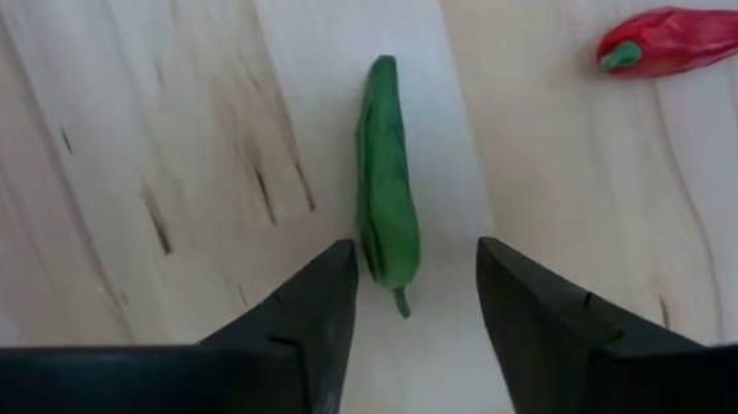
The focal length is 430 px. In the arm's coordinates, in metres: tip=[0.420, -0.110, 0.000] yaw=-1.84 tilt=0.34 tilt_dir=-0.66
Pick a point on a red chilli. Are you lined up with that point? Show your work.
Red chilli: at (693, 36)
Where the gripper would land: (416, 258)
Gap right in the picture ≈ 0.068 m
Gap up in the picture ≈ 0.056 m
Picture right, in the arm's axes = (cos(yaw), sin(yaw)) = (cos(-1.84), sin(-1.84)) = (-0.266, -0.964)
Picture up, in the arm's axes = (-sin(yaw), cos(yaw)) = (0.964, -0.266)
Move = gap right × picture right + gap up × picture up = 0.068 × (-0.266, -0.964) + 0.056 × (0.964, -0.266) = (0.036, -0.080) m
Goal = tip + move = (0.420, -0.110) + (0.036, -0.080) = (0.456, -0.190) m
Length of the move = √(0.036² + (-0.080)²) = 0.088 m
Lined up (within 0.02 m)? 0.088 ≥ 0.02, so no
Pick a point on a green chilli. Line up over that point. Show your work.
Green chilli: at (390, 215)
Where the gripper would land: (416, 258)
Gap right in the picture ≈ -0.009 m
Gap up in the picture ≈ 0.013 m
Picture right, in the arm's axes = (cos(yaw), sin(yaw)) = (cos(-1.84), sin(-1.84)) = (-0.266, -0.964)
Picture up, in the arm's axes = (-sin(yaw), cos(yaw)) = (0.964, -0.266)
Move = gap right × picture right + gap up × picture up = -0.009 × (-0.266, -0.964) + 0.013 × (0.964, -0.266) = (0.015, 0.005) m
Goal = tip + move = (0.420, -0.110) + (0.015, 0.005) = (0.435, -0.105) m
Length of the move = √(0.015² + 0.005²) = 0.016 m
Lined up to begin with (within 0.02 m)? 0.016 < 0.02, so yes
